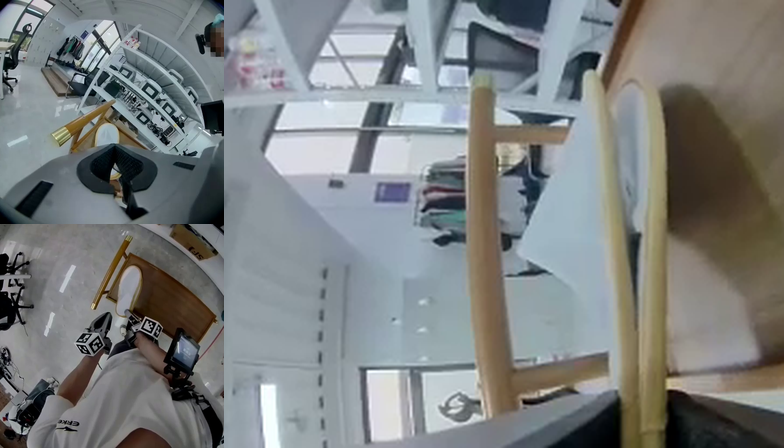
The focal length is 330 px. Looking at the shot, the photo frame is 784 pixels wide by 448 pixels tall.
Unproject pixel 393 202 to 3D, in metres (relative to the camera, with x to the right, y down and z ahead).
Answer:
(-1.382, -0.266, 4.356)

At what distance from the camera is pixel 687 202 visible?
0.173 meters

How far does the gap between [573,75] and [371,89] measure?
76.1 centimetres

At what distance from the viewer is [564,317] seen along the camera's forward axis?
3.517 m

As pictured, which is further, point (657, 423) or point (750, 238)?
point (750, 238)

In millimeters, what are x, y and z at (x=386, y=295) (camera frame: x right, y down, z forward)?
(-1371, 796, 3977)

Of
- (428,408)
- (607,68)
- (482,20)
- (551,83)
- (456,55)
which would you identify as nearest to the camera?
(607,68)

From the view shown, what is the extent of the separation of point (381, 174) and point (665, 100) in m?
4.686

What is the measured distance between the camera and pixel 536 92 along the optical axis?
1.086m

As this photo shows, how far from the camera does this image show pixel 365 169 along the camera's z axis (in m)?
4.833

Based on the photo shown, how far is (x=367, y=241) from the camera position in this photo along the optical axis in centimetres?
418.5

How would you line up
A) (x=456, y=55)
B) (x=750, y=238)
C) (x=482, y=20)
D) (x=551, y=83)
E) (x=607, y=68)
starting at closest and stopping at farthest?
1. (x=750, y=238)
2. (x=607, y=68)
3. (x=551, y=83)
4. (x=482, y=20)
5. (x=456, y=55)

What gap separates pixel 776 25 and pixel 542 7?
1.079 m

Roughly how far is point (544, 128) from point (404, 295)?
352.6 cm

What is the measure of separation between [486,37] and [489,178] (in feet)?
4.131

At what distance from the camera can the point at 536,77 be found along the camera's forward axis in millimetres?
1092

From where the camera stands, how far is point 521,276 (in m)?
3.683

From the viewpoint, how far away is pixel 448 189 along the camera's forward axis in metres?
4.023

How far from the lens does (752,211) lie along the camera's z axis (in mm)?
118

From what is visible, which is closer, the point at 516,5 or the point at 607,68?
the point at 607,68

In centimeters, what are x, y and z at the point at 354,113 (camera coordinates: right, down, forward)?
(-234.5, -163.1, 517.3)

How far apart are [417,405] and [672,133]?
14.310 ft

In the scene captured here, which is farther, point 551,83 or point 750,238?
point 551,83
